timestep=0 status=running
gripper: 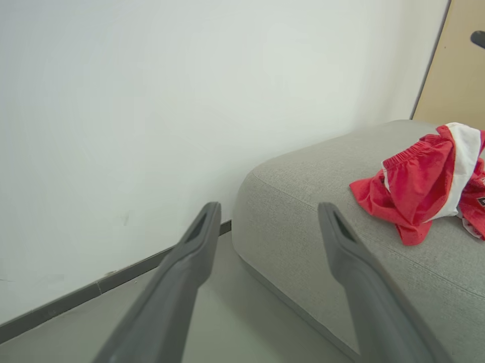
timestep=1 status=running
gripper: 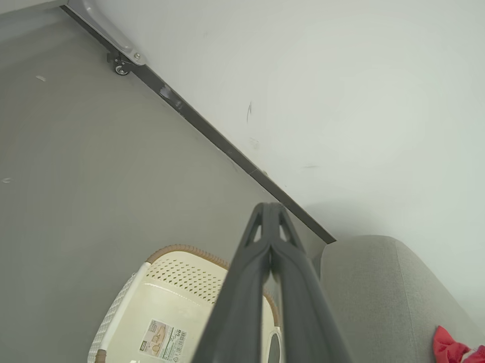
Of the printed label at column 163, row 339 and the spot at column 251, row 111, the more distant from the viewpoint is the spot at column 251, row 111.
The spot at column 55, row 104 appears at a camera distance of 59.9 centimeters.
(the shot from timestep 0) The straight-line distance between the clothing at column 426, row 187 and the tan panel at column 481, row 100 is 184.6 centimeters.
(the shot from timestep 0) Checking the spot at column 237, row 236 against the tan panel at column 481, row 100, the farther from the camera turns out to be the tan panel at column 481, row 100.
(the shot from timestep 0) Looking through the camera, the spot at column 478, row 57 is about 141.2 centimeters away.
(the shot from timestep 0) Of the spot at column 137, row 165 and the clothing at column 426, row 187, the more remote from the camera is the spot at column 137, row 165.
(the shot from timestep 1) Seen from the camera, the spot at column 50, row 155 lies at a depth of 54.6 centimeters.
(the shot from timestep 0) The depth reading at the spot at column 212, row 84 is 66.7 centimeters.
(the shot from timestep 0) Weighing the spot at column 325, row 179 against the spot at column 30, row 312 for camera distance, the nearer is the spot at column 325, row 179.
